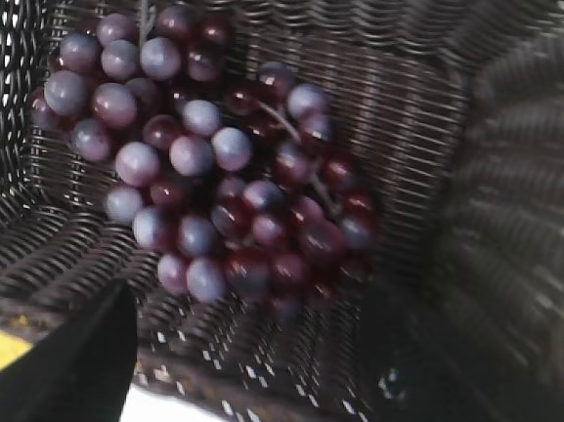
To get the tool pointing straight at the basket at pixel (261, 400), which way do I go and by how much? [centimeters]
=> right: 0.5 cm, down: 5.8 cm
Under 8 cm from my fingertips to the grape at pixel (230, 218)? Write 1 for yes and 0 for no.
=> 0
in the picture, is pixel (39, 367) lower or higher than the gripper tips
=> lower
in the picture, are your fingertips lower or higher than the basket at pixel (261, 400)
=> higher
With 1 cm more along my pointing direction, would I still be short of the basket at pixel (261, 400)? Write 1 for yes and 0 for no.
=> 1
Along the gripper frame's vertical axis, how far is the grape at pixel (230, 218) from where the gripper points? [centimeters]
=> down: 2.4 cm
